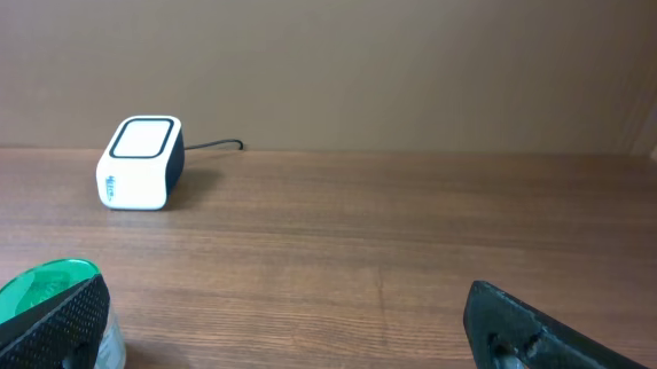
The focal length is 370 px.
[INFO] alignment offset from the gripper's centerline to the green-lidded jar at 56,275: left by 157 mm; down by 104 mm
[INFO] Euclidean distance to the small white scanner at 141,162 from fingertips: 415 mm
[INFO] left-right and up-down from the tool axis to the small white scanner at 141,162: left by 185 mm; down by 123 mm
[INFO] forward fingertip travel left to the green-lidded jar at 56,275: 123 mm
